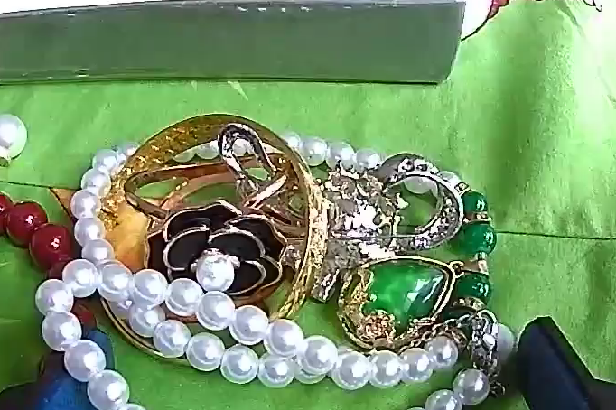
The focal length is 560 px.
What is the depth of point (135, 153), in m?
0.135
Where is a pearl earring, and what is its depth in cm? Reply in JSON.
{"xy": [4, 137], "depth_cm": 14.7}
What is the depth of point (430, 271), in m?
0.124
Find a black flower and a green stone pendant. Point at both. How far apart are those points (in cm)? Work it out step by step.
Black flower: at (195, 230), depth ~ 11.4 cm
Green stone pendant: at (391, 300), depth ~ 11.9 cm
Offset in the image plane ~ 4.4 cm
Depth offset = 11.9 - 11.4 = 0.5 cm
Straight-line distance = sqrt(offset in the image plane**2 + depth offset**2) = sqrt(4.4**2 + 0.5**2) = 4.4 cm
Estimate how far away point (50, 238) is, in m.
0.127
